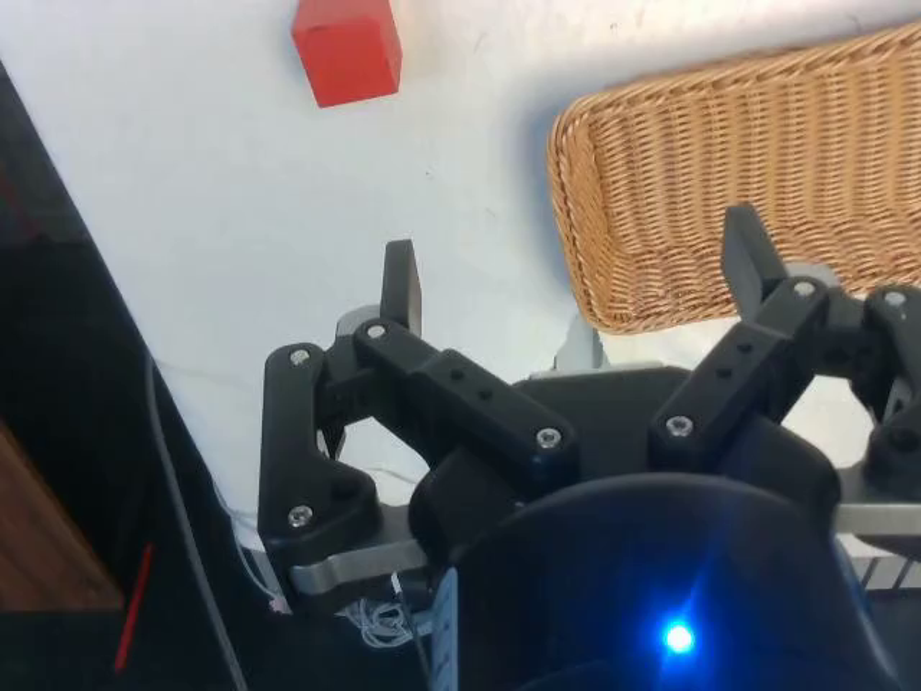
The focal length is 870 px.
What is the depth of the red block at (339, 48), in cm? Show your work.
Actual span: about 5.9 cm
Edge pixels: (301, 56), (397, 37)
Span in the image = sqrt((397 - 301)^2 + (56 - 37)^2) = 98 px
Distance from the camera = focal length * actual span / span in the image = 870 * 5.9 / 98 = 52.4 cm
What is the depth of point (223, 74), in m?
0.565
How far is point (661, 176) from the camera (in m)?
0.603
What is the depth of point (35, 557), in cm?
110.3
